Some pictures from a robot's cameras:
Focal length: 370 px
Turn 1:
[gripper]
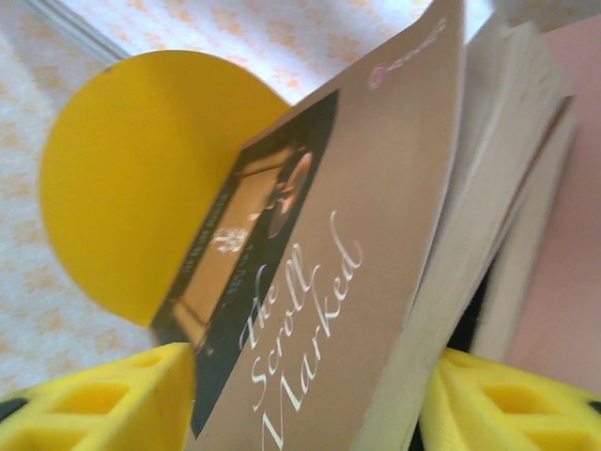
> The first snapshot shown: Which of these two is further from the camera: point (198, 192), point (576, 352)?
Point (198, 192).
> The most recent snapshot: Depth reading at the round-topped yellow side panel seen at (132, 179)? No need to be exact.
24 cm.
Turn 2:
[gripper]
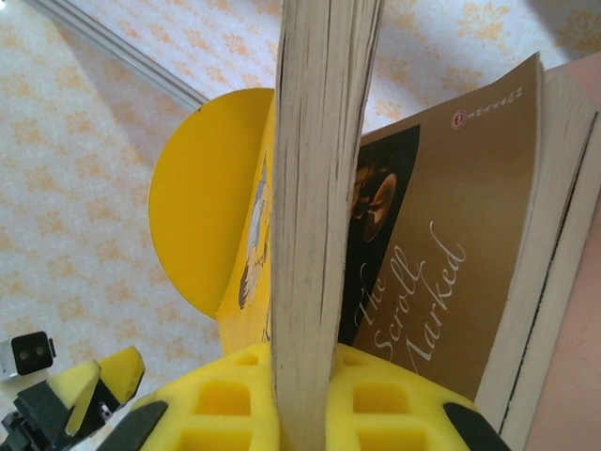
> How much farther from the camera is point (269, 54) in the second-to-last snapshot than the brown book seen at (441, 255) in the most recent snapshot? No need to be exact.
42 cm.
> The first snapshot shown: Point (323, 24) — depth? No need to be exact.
45 cm.
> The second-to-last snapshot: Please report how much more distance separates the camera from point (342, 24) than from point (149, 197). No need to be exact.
20 cm.
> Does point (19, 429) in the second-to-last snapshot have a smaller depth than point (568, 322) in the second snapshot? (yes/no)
Yes.
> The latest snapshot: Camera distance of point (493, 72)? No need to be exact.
43 cm.
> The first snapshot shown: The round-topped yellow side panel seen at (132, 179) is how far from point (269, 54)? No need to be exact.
40 cm.
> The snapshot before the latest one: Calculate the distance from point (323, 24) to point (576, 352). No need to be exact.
46 cm.
